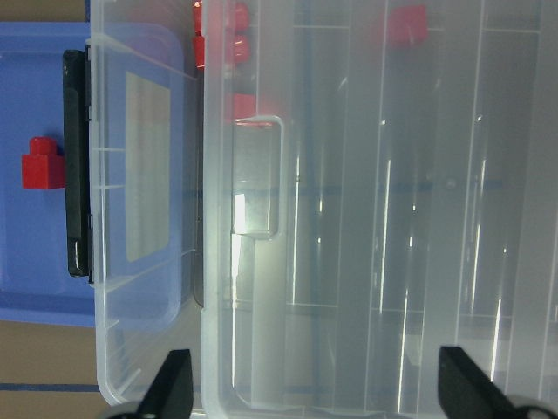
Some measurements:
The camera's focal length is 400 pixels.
point (175,275) range from camera - 0.428 metres
point (78,85) camera distance - 0.313 metres
point (509,180) vs point (156,126) closest - point (156,126)
spatial distance point (12,154) to point (175,275) - 0.247 metres
depth reading for point (12,154) - 0.472 metres
camera range to point (138,272) - 0.349 metres
